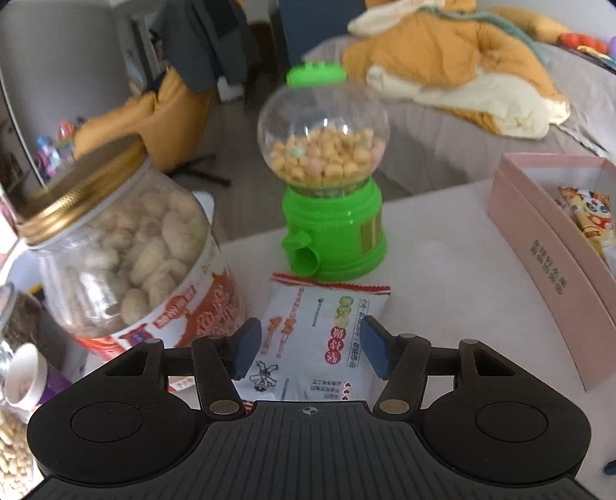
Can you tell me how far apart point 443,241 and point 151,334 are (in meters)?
0.224

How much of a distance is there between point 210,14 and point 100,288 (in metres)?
1.155

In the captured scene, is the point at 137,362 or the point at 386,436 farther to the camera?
the point at 137,362

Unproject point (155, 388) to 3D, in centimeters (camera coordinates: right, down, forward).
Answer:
(-4.0, 3.5, 6.2)

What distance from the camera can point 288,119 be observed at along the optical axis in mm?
154

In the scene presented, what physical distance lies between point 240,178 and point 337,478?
1.585 m

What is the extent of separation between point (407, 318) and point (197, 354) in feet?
0.468

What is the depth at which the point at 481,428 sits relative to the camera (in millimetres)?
47

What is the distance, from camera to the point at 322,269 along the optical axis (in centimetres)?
21.2

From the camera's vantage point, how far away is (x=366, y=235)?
20.3 cm

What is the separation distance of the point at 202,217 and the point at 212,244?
0.017 m

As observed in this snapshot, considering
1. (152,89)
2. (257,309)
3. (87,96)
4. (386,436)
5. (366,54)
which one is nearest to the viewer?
(386,436)

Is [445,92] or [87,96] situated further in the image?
[87,96]

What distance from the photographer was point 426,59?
621mm

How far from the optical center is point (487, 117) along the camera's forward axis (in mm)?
538

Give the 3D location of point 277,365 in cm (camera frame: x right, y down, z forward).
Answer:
(-1.7, 6.3, 15.3)

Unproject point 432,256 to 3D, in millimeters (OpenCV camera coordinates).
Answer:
(100, 2, 217)

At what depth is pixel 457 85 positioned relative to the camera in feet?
1.981

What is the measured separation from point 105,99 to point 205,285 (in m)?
4.055

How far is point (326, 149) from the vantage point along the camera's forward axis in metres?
0.159

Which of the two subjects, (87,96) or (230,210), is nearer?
(230,210)

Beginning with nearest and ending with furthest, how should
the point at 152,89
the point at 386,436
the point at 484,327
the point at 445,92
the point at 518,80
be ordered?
the point at 386,436
the point at 484,327
the point at 518,80
the point at 445,92
the point at 152,89

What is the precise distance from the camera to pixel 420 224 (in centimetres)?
24.6
